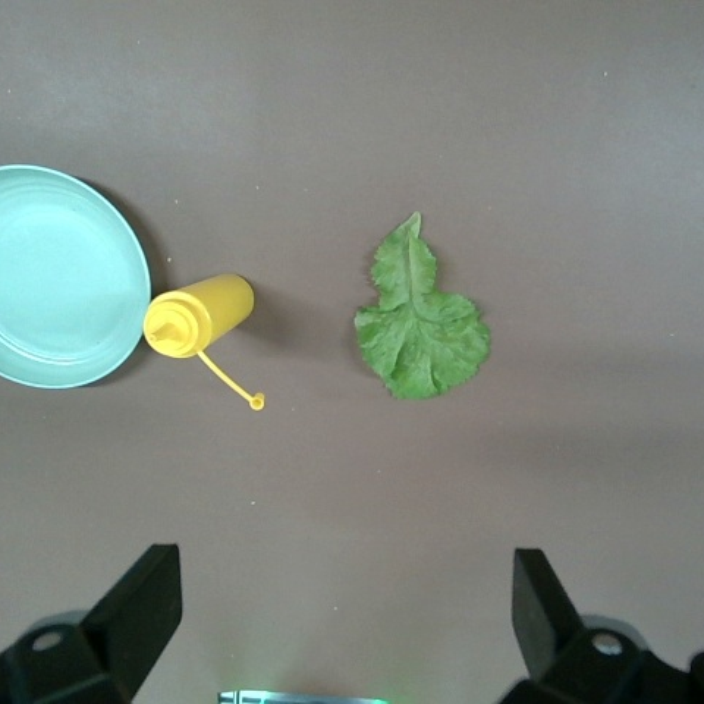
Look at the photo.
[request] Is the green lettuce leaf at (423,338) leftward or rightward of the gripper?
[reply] For the green lettuce leaf at (423,338), it's right.
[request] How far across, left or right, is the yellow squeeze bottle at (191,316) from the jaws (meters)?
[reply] For the yellow squeeze bottle at (191,316): 0.121 meters left.
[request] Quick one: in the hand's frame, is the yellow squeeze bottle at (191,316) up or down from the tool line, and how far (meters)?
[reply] The gripper's vertical error to the yellow squeeze bottle at (191,316), expressed in its own frame, is 0.060 meters up.
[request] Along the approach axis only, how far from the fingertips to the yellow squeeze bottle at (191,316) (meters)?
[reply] Around 0.230 meters forward.
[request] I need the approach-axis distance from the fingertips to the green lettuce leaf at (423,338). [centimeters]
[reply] That'd be 37.4 centimeters.
